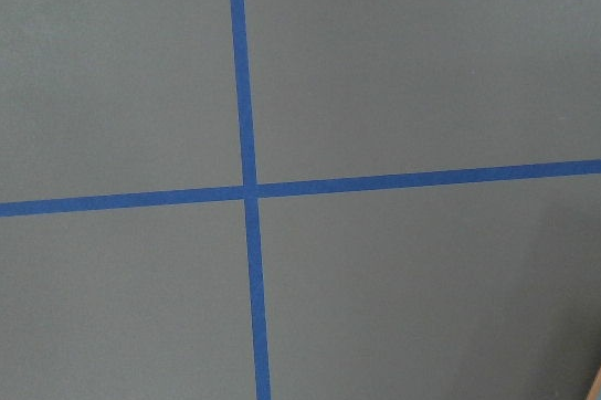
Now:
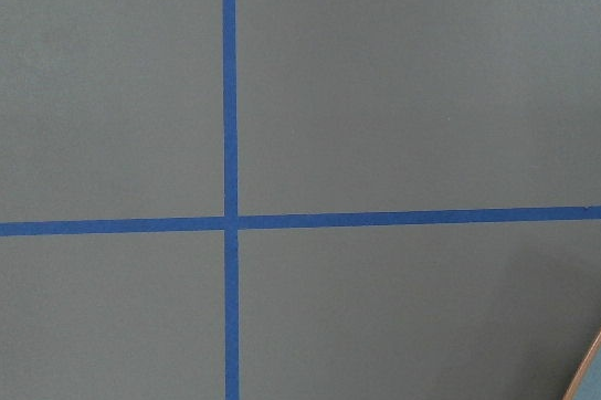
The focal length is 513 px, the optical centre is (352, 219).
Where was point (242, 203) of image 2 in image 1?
[261, 171]
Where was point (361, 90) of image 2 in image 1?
[379, 45]
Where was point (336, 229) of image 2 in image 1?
[359, 193]
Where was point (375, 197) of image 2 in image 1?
[398, 158]
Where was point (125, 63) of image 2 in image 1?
[130, 30]
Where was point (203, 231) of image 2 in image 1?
[222, 202]
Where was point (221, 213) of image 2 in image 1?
[239, 182]
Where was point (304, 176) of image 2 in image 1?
[323, 140]
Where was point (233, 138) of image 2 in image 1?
[247, 104]
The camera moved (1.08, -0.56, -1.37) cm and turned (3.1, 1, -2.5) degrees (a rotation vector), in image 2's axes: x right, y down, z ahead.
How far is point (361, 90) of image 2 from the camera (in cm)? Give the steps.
In image 1: (379, 45)
Lens distortion: small
Corrected for the turn = (379, 45) rotated by (-3.1, -1, 2.5) degrees = (376, 77)
Shift in x = 376 - 361 = 15 px
Pixels from centre = 376 - 352 = 24 px
Depth = (focal length * move right - pixels from centre * move ahead) / shift = (513 * 1.08 - 24 * (-1.37)) / 15 = (554.04 - (-32.88)) / 15 = 586.92 / 15 = 39.1 cm
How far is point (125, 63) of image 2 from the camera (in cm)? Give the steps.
In image 1: (130, 30)
Lens distortion: small
Corrected for the turn = (130, 30) rotated by (-3.1, -1, 2.5) degrees = (131, 50)
Shift in y = 50 - 63 = -13 px
Pixels from centre = 50 - 219 = -169 px
Depth = (focal length * move down - pixels from centre * move ahead) / shift = (513 * (-0.56) - (-169) * (-1.37)) / (-13) = (-287.28 - 231.53) / (-13) = -518.81 / (-13) = 39.9 cm
